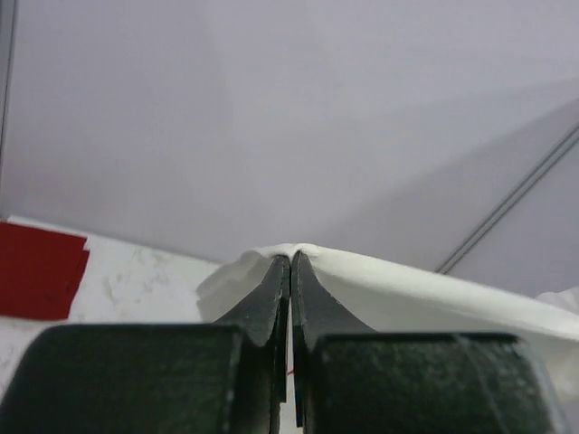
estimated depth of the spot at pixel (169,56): 25.2 in.
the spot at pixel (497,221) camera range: 41.2 in.
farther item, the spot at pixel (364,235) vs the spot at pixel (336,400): The spot at pixel (364,235).
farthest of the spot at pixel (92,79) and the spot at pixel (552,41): The spot at pixel (552,41).
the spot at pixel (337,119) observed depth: 30.5 in.
